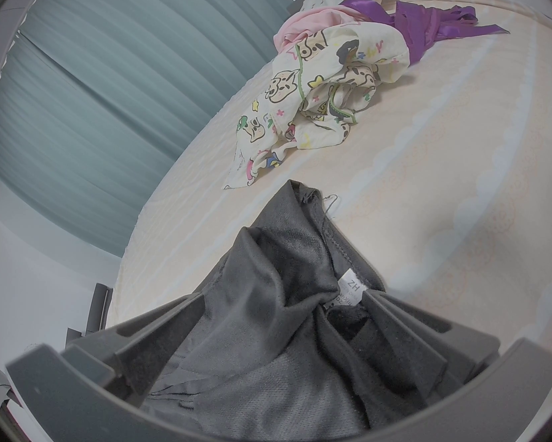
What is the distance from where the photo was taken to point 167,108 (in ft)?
3.441

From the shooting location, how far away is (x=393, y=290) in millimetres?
85

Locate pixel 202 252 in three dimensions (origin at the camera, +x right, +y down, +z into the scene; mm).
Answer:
(-105, 46, 238)

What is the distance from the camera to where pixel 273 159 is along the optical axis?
8.18 inches

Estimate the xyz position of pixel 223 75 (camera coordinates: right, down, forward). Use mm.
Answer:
(-406, -1086, 1014)

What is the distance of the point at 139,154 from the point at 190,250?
152.9cm

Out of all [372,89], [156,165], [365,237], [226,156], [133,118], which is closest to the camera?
[365,237]

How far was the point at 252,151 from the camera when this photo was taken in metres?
0.217

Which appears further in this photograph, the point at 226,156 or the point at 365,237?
the point at 226,156

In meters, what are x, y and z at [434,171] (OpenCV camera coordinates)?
(0.113, -0.033, 0.092)

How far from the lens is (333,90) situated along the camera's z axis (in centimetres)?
14.8

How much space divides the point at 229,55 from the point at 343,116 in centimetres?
140.9

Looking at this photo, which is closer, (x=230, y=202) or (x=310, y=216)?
(x=310, y=216)

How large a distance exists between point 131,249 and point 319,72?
3.547 feet

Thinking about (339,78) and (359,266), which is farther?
(339,78)

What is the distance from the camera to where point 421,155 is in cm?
10.2

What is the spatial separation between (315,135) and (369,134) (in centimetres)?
5.8

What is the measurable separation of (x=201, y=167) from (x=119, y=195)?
5.368 ft

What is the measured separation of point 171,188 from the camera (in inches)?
25.24

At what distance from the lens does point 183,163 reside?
766 mm

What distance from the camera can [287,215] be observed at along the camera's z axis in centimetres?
14.0

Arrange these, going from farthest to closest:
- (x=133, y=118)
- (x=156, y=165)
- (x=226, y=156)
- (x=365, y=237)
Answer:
(x=156, y=165)
(x=133, y=118)
(x=226, y=156)
(x=365, y=237)

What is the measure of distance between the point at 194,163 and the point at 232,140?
0.246 metres
